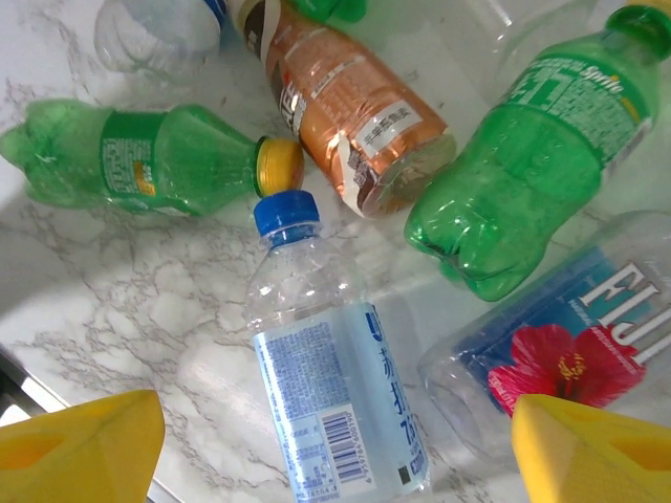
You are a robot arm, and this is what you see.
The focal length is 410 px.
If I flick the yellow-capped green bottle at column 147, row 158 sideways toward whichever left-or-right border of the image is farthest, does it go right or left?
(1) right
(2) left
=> 1
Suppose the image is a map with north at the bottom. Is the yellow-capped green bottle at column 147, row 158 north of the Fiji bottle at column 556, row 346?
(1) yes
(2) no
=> 2
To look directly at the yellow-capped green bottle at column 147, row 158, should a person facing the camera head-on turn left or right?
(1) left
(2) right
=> 2
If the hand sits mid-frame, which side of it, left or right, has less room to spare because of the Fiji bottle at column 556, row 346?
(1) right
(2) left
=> 1
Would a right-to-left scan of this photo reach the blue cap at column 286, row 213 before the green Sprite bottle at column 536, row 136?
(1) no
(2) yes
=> 1
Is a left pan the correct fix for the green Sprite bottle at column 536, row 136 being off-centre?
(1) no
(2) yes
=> 1
